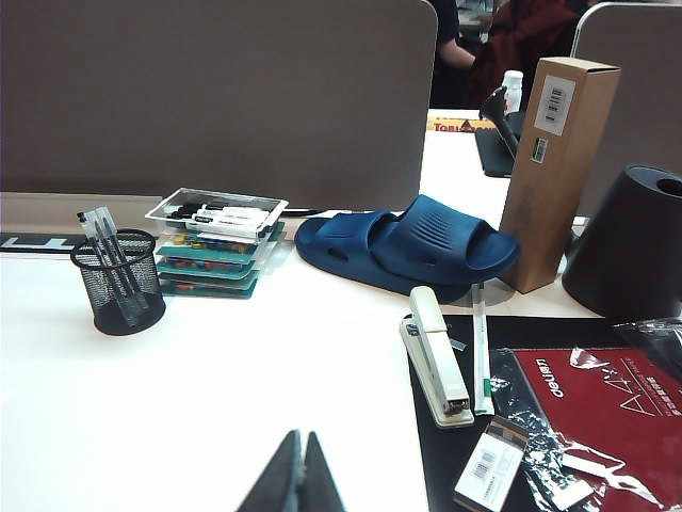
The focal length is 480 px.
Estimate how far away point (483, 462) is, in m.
0.42
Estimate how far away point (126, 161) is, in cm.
78.7
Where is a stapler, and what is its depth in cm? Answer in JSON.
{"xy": [422, 330], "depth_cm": 51.9}
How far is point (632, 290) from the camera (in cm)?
59.6
